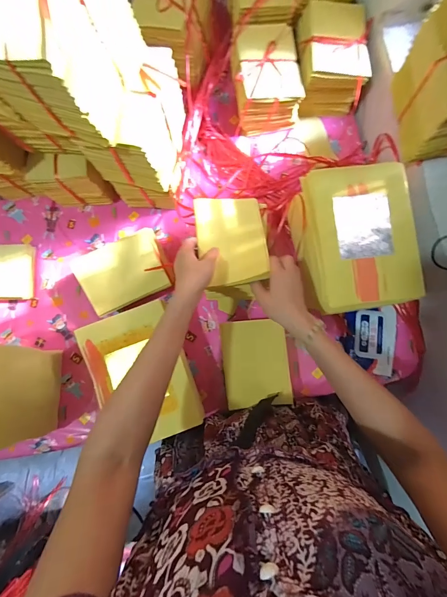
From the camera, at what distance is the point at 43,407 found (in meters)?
0.59

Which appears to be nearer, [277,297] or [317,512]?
[317,512]

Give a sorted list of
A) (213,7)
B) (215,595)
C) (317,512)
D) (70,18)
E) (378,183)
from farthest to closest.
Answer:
(213,7) > (378,183) > (70,18) > (317,512) > (215,595)

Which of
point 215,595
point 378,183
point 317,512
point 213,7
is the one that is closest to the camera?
point 215,595

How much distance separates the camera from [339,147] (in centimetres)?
68.8

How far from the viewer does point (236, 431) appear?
45.7cm

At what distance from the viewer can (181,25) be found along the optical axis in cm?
58.8

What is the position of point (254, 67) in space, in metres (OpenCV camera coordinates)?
(0.064, -0.471, 0.613)

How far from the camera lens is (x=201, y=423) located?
50.8 centimetres

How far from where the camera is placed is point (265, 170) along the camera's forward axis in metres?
0.70

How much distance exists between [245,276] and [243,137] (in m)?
0.40

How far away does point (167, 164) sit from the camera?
53.9cm

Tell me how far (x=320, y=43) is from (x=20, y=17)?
0.55 m

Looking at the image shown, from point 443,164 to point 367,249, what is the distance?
10.07 inches

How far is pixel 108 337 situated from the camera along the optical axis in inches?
21.41

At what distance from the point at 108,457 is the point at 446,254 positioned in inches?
23.86

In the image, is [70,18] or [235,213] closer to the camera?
[70,18]

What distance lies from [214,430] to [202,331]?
22.6 cm

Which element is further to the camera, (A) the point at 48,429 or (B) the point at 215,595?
(A) the point at 48,429

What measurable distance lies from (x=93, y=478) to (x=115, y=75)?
47.0cm

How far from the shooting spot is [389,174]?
50.8 centimetres

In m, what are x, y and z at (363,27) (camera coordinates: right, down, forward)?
(0.287, -0.557, 0.619)

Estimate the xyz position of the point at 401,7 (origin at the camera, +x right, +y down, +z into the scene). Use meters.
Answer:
(0.339, -0.554, 0.574)
